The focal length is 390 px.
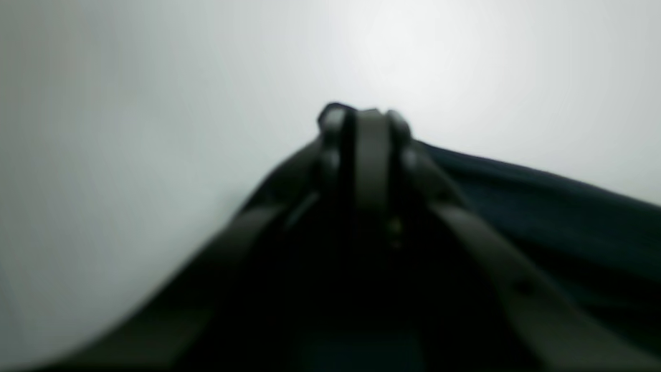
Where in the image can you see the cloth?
[611, 226]

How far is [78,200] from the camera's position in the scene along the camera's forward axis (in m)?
0.19

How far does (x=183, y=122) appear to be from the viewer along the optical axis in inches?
7.59

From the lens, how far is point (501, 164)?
0.611 ft

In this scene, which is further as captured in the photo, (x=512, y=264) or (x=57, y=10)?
(x=57, y=10)

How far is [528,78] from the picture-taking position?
0.20 metres

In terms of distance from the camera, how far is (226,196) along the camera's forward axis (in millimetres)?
192

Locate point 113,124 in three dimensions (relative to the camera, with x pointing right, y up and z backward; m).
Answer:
(-0.103, 0.030, -0.192)

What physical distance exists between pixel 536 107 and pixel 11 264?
0.868 feet

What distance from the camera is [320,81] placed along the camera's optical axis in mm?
195

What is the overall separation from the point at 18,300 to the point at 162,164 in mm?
86

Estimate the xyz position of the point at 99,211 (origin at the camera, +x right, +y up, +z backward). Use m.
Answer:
(-0.107, -0.012, -0.190)

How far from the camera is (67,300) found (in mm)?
188

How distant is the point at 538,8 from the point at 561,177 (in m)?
0.09

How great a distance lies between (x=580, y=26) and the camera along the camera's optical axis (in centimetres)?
19.8

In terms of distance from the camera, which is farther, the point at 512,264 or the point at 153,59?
the point at 153,59

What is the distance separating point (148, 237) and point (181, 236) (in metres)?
0.01
